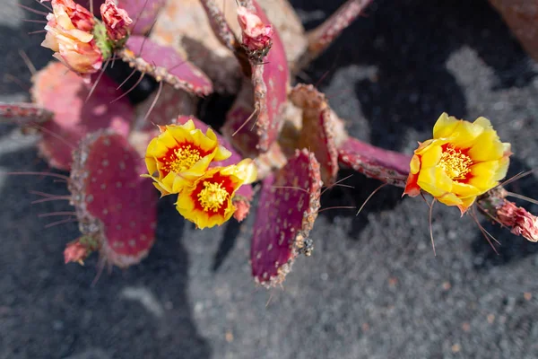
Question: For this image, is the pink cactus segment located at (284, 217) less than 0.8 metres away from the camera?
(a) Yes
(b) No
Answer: a

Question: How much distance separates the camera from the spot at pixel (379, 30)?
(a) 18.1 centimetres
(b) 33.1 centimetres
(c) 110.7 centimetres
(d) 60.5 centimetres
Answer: d

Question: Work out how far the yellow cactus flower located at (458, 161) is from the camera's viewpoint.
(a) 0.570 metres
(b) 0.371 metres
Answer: b

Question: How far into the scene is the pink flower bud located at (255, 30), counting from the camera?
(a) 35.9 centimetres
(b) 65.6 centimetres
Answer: a

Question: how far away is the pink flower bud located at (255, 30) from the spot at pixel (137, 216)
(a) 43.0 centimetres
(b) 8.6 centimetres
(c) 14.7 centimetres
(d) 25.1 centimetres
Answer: d

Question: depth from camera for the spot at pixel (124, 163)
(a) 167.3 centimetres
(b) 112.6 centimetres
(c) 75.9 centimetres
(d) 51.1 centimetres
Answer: d

